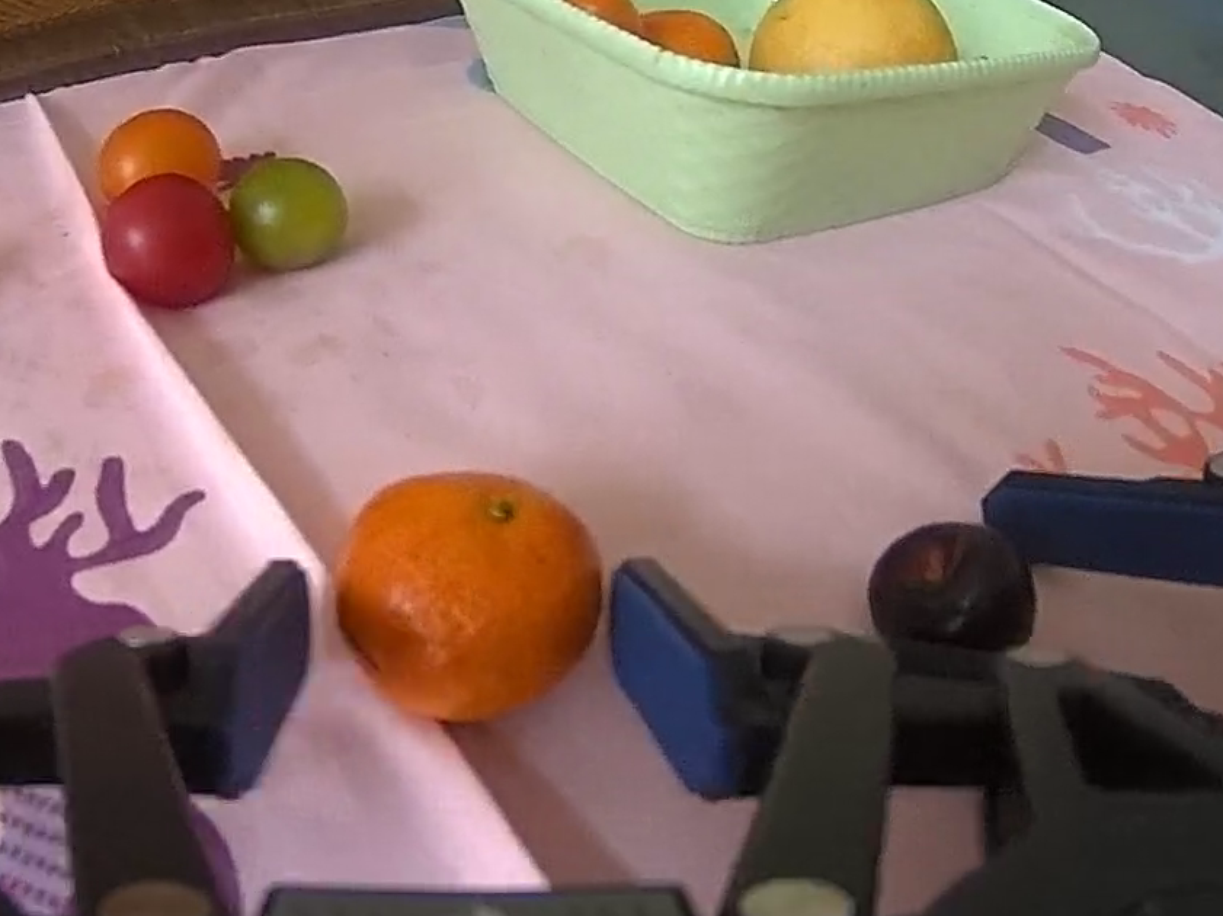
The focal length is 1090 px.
Reading the photo right to left like a line of Arabic text, do you come to the red tomato at (169, 249) after or before the photo's centre?

After

To slide the orange tomato at (144, 144) away from the centre of the photo, which side of it should you push on, right or left?

Right

